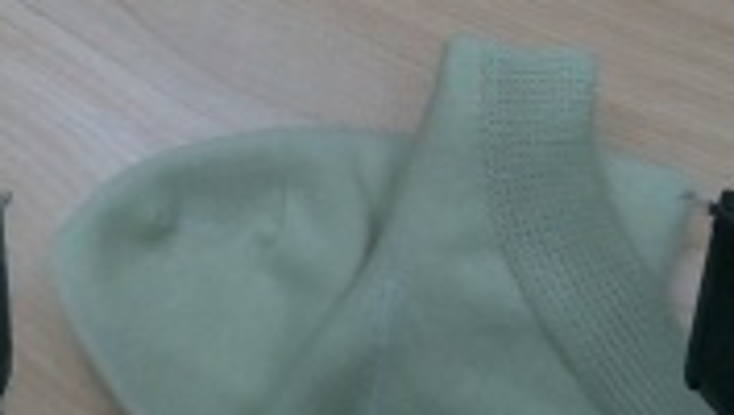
How far does the camera sit from the spot at pixel (263, 130) (centimetres)? Tell me briefly.

Estimated at 16.8 cm.

is the spot at pixel (22, 114) behind the spot at pixel (553, 412) depth-wise

Yep

please estimate depth for the spot at pixel (337, 358)
Give it in centimetres. Tell me briefly.

It's about 14.7 cm away.

Determine the distance from the spot at pixel (22, 114) to the spot at pixel (553, 412). Give it in centimetres. Tell me briefly.

Somewhere around 11.0 cm.

